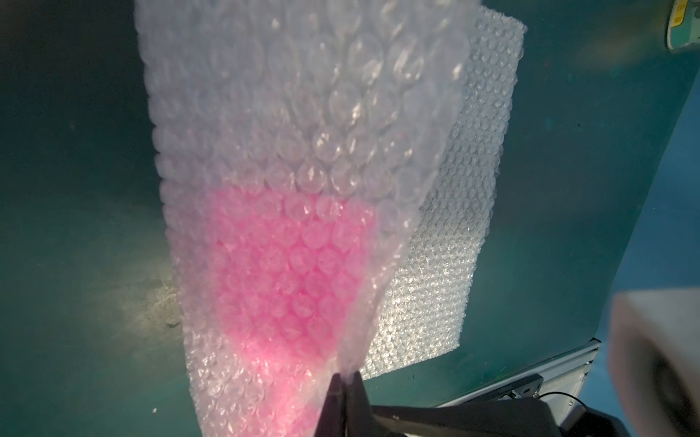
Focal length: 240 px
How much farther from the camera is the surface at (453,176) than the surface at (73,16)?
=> 109 mm.
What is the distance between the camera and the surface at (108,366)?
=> 150 mm.
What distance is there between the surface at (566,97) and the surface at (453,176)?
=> 166 mm.
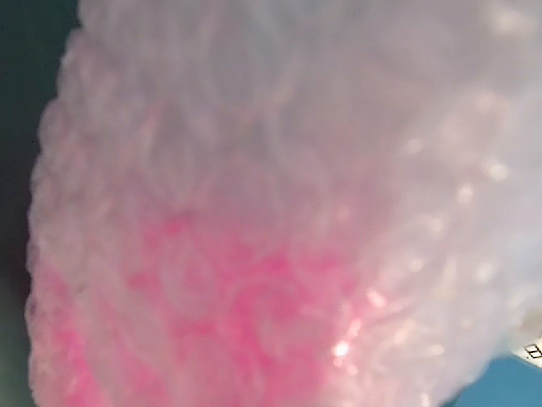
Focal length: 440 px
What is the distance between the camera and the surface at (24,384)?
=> 117 mm.
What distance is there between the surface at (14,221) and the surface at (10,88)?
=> 30 mm.
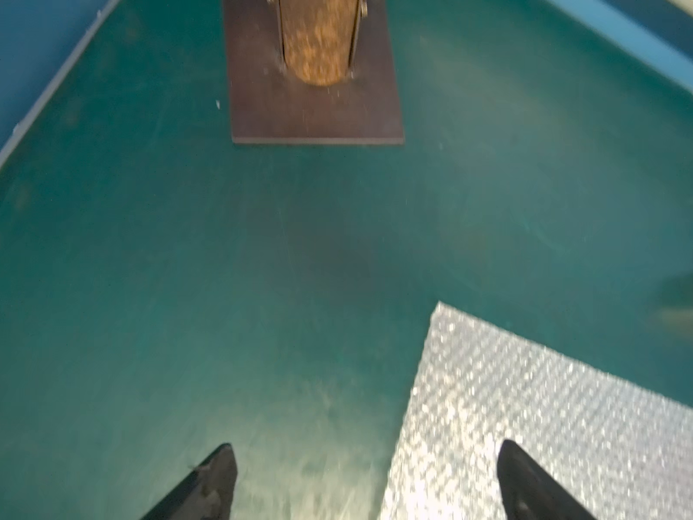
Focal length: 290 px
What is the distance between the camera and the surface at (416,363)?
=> 224 mm.
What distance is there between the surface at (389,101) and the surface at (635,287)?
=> 287 mm.
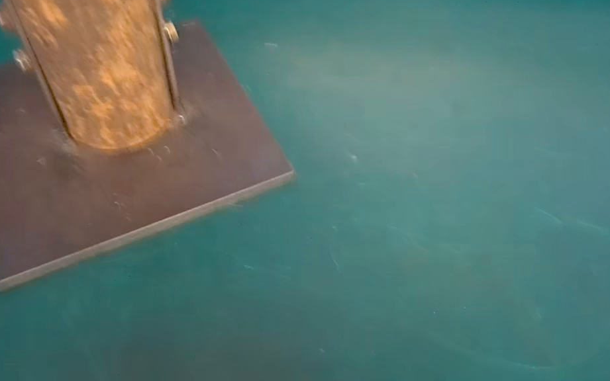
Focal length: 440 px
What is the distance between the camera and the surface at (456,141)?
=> 243 mm.
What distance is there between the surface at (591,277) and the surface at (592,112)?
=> 108 mm.
